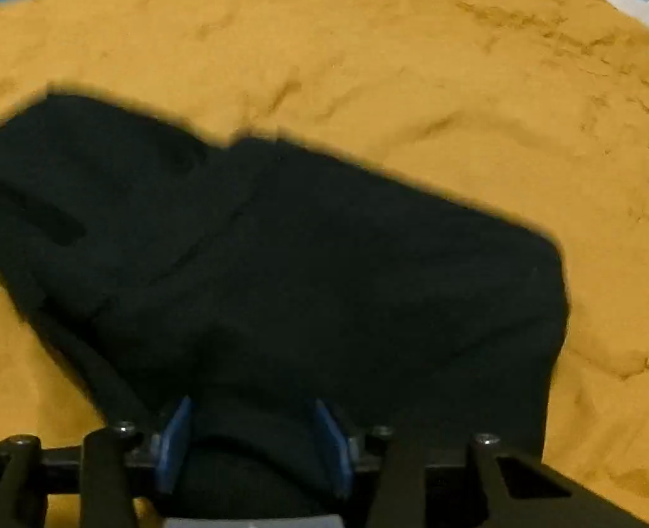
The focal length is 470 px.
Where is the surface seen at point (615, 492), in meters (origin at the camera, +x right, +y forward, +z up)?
(0.109, 0.131, -0.078)

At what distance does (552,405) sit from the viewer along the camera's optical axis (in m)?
0.151

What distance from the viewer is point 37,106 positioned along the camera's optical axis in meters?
0.276

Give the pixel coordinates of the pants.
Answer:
(258, 251)

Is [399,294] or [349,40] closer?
[399,294]

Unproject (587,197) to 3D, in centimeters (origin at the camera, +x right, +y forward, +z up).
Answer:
(19.7, 30.7, 5.1)

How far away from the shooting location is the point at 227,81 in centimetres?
41.2

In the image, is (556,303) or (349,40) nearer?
(556,303)

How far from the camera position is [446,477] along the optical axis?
3.20 inches

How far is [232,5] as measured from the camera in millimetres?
735

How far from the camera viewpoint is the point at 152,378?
5.38 inches

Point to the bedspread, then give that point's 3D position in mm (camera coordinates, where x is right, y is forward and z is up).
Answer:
[447,50], at (187, 618, 308)

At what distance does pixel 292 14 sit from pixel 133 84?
1.362 feet

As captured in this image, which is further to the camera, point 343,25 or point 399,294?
point 343,25

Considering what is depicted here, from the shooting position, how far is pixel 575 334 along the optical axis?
189mm

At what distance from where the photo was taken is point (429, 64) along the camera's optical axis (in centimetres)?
53.4

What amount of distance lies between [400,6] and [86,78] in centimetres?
70.6

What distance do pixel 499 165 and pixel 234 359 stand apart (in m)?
0.259

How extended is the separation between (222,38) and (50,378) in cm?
52.6
